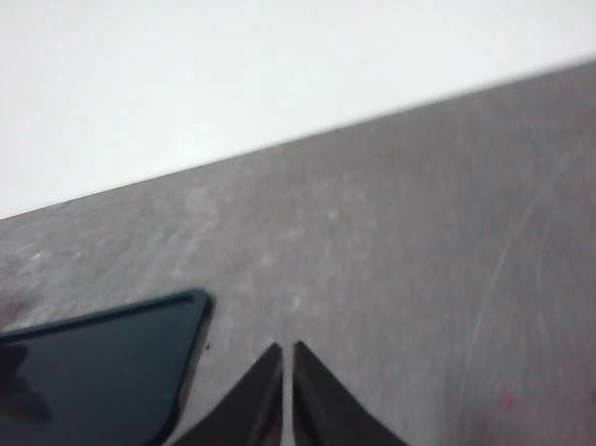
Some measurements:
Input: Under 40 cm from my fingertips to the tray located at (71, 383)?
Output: Yes
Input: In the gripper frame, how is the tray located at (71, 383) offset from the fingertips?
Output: 16.4 cm to the left, 15.6 cm down, 19.3 cm forward
